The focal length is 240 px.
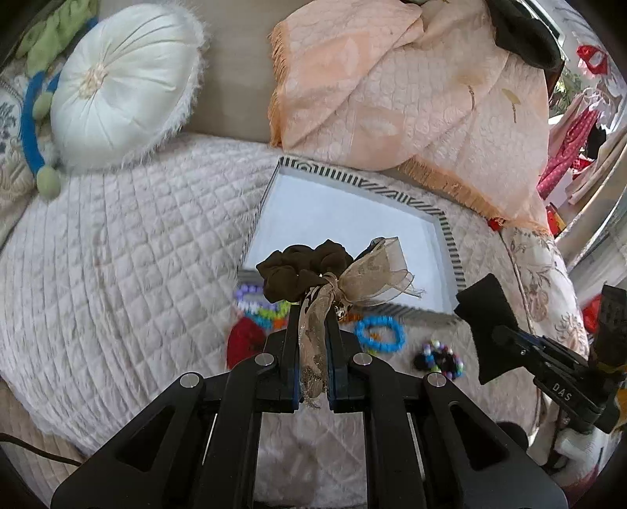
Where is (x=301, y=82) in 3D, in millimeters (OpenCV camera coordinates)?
(-14, -303, 342)

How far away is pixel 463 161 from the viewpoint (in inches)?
17.07

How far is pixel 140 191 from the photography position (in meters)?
0.318

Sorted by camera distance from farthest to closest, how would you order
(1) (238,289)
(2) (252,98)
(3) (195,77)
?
1. (2) (252,98)
2. (3) (195,77)
3. (1) (238,289)

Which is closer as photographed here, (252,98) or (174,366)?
(174,366)

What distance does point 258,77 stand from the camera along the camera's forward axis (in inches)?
15.08

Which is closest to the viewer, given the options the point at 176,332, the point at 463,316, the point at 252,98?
the point at 463,316

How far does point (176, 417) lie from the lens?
1.79 inches

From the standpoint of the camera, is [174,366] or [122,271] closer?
[174,366]

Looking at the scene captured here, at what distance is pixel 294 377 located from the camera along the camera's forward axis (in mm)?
71

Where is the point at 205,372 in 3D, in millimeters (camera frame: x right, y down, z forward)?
(-107, 118, 209)

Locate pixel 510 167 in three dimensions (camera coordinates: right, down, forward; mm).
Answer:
(513, -229, 431)

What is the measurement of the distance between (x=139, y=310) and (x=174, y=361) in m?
0.076

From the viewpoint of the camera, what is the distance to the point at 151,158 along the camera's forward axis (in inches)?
14.31

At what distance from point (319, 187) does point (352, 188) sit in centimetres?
6.0

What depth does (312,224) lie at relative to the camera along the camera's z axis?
0.357 m

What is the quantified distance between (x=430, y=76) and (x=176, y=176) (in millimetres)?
528

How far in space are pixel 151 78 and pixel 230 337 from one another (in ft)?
1.377

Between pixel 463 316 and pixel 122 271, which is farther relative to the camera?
pixel 122 271

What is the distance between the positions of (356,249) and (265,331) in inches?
7.10

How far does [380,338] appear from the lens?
0.281 m

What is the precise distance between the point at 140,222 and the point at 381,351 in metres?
0.371

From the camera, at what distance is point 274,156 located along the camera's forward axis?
17.44 inches
